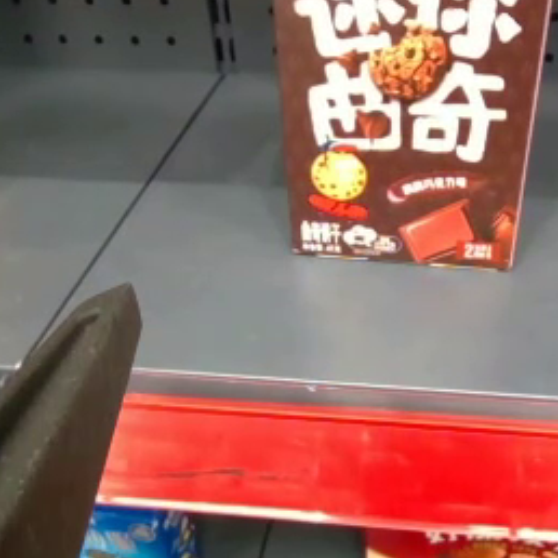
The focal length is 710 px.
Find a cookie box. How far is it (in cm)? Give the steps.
Location: (409, 94)
Endpoints: (284, 105), (535, 105)
Size in the image = 535 - 284 = 251 px
True size ≈ 9.0 cm
Distance = focal length * true size / size in the image = 710 * 9.0 / 251 = 25.5 cm
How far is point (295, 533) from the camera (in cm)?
68.8
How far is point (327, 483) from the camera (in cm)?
24.2
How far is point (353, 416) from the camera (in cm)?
23.7
